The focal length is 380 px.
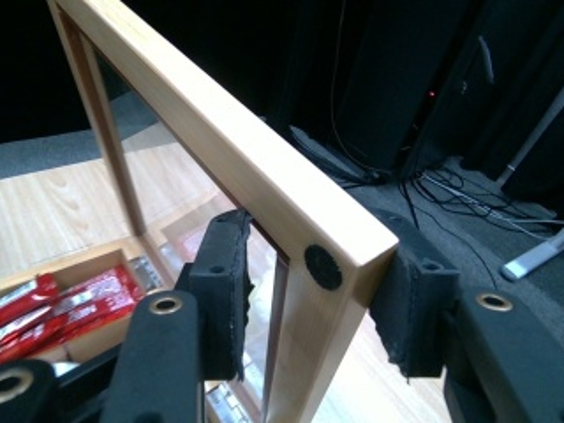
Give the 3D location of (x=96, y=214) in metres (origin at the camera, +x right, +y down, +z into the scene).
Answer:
(-0.225, 0.003, 0.456)

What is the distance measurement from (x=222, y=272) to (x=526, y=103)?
2080 mm

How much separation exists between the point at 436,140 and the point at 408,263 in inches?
69.57

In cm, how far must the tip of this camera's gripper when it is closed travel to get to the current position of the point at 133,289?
26.1

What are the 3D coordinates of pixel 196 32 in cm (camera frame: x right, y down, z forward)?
(-30.3, -63.3, 134.3)

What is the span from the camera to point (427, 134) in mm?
1565

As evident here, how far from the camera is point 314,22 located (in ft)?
4.538

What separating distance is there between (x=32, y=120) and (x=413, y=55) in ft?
4.409

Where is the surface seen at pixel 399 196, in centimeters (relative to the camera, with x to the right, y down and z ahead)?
(52.7, -6.7, 174.1)

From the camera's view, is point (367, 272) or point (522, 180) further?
point (522, 180)

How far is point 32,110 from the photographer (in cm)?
126.4

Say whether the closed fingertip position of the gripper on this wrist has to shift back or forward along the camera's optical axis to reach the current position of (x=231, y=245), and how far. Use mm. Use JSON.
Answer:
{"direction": "back", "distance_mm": 29}

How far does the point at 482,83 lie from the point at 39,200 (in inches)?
61.84

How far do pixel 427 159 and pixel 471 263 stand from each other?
52.6 centimetres

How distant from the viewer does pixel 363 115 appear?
1.600 m

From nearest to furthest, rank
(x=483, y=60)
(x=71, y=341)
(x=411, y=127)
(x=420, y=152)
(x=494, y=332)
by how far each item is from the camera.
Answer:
(x=494, y=332) < (x=71, y=341) < (x=483, y=60) < (x=411, y=127) < (x=420, y=152)

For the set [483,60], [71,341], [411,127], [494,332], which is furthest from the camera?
[411,127]

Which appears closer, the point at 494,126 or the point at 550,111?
the point at 550,111

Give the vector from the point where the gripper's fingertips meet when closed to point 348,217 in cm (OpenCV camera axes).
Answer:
(0.8, -0.5, -3.0)

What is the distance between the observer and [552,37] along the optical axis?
1.580 meters

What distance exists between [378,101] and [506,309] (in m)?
1.570

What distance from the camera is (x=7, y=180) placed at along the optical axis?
468 mm

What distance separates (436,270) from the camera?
0.239 ft

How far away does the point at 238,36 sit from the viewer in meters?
1.445

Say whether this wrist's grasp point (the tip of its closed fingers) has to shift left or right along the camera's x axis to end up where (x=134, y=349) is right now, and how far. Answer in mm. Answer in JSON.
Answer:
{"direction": "left", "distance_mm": 28}

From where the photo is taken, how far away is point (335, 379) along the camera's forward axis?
0.370 m

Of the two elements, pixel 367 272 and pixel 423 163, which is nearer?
pixel 367 272
